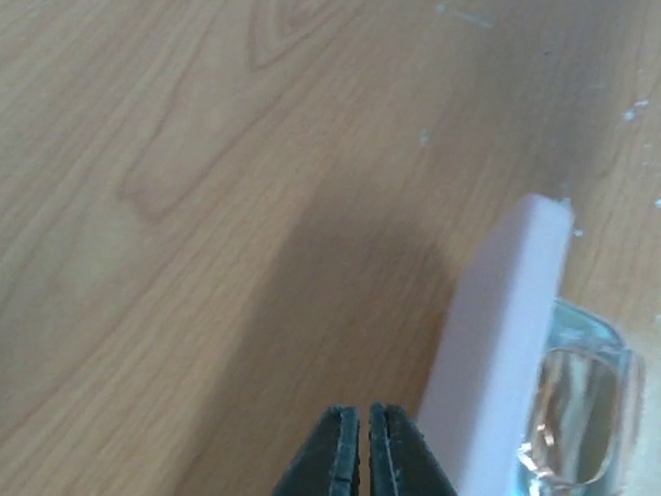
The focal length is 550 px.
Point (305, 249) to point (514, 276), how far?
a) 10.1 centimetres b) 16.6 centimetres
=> a
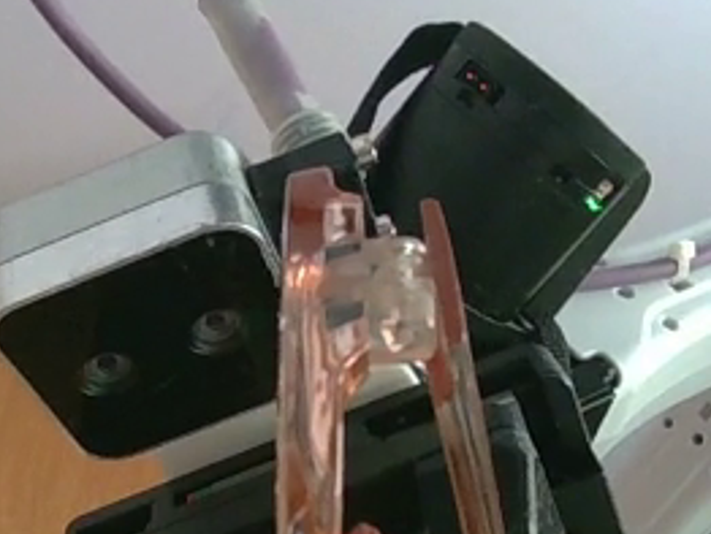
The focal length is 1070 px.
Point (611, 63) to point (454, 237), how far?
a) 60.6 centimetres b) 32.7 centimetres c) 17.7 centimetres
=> a
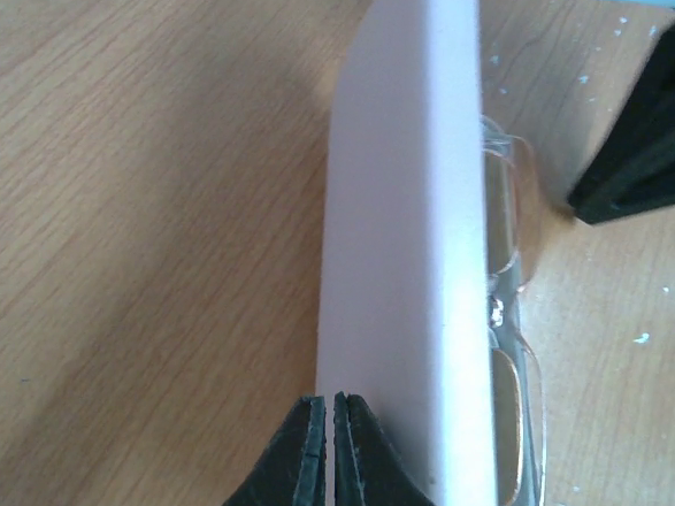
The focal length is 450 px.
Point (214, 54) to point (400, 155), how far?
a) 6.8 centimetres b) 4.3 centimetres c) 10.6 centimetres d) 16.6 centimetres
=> c
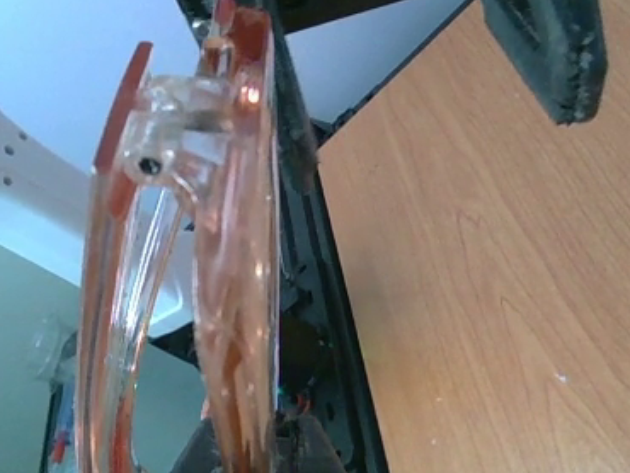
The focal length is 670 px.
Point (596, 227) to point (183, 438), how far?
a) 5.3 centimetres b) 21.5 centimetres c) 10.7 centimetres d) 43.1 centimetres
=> d
